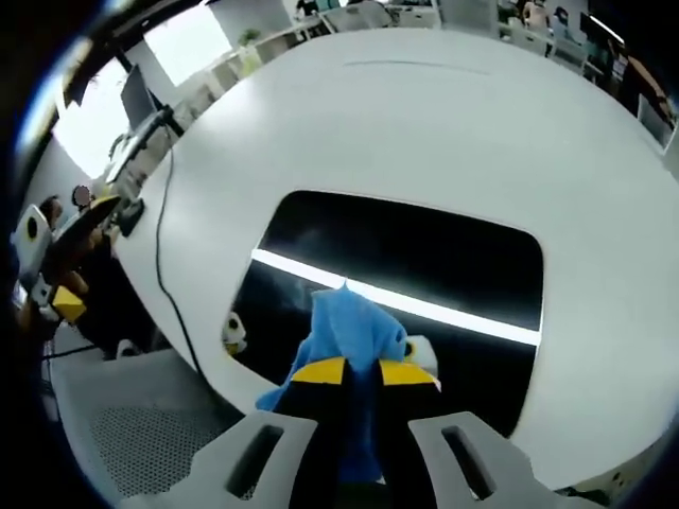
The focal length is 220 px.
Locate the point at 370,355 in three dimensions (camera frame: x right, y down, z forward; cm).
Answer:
(0.9, 4.8, 10.4)

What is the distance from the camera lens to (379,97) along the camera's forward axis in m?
0.251

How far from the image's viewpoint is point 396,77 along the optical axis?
0.274 metres

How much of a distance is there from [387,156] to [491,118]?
159 millimetres

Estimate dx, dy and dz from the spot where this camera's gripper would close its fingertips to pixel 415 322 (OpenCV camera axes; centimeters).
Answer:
(2.8, -1.6, 0.4)

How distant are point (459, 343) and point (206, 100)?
5.176 m

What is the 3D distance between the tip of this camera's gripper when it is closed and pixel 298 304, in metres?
0.060

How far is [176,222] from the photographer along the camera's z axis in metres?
0.247

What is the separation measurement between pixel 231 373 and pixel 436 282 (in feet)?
0.564

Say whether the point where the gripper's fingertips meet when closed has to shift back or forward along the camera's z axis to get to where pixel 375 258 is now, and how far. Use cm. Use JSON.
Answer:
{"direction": "forward", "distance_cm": 2.7}

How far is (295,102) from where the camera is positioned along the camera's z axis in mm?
298

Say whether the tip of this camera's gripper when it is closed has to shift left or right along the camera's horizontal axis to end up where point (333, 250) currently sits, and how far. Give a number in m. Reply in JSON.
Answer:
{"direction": "left", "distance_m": 0.025}

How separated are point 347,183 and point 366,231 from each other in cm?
5.6

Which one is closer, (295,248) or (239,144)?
(295,248)

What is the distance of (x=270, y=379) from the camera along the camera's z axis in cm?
13.6

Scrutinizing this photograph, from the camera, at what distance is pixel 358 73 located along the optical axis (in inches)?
12.12

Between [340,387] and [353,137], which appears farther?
[353,137]

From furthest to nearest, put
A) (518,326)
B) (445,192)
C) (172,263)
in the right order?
(172,263) > (445,192) > (518,326)

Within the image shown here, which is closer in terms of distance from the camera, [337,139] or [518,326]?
[518,326]

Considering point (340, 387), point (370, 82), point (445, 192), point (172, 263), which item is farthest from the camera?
point (370, 82)

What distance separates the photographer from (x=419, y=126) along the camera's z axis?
0.680 feet

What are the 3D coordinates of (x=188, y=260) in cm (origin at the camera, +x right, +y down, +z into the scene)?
(-18.9, 0.1, 20.8)

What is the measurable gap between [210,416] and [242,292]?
0.123m

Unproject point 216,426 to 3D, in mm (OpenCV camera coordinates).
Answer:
(-118, 146, 127)

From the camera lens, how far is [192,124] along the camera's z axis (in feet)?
1.487

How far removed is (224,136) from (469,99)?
0.409m

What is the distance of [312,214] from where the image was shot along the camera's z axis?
0.182 metres
